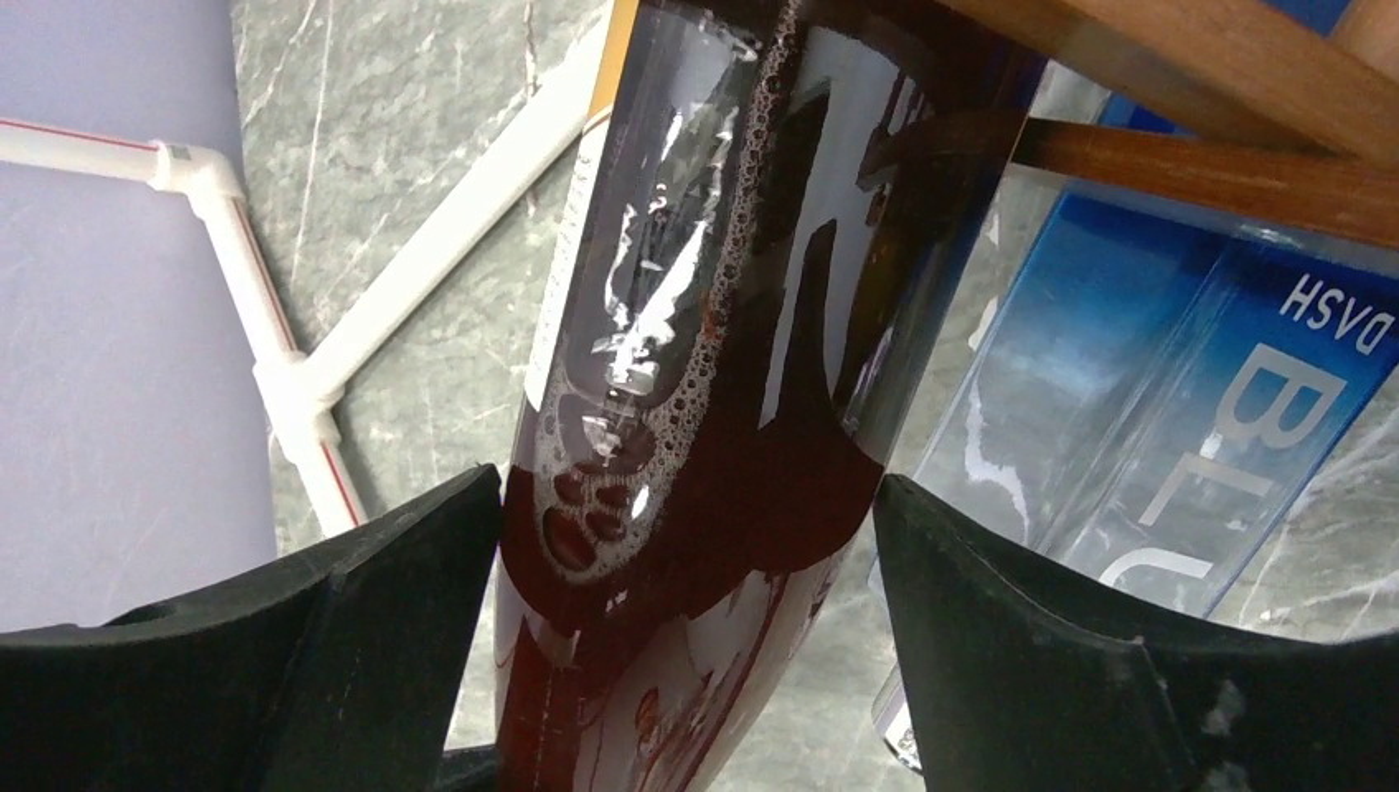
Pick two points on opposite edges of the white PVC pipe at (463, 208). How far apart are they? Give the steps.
Real span ≈ 2.6 cm
Endpoints: (448, 195), (489, 230)
Apparent span = √((489 - 448)² + (230 - 195)²) = 54 px
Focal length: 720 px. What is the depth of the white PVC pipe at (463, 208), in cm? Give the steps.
Distance from the camera = focal length · real span / apparent span = 720 · 2.6 / 54 = 34.7 cm
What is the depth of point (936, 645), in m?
0.100
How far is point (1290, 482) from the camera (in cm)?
15.9
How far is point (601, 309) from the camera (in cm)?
10.6
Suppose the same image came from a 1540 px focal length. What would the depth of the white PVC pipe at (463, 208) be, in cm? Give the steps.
Distance from the camera = focal length · real span / apparent span = 1540 · 2.6 / 54 = 74.1 cm
